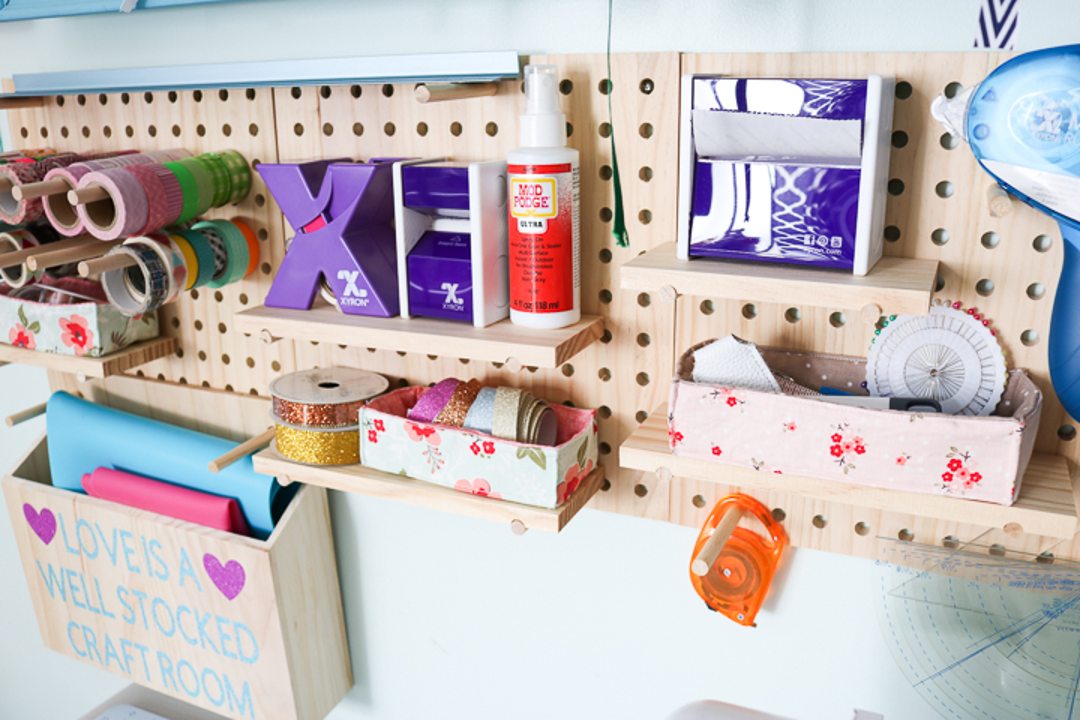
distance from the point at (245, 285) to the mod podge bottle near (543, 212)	31.7 centimetres.
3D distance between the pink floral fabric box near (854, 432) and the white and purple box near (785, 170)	15.5 centimetres.
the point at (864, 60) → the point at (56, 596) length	80.6 centimetres.
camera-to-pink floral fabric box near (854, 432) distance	67.8 centimetres.
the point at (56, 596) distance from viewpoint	104.7 centimetres.
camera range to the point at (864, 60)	69.4 centimetres.
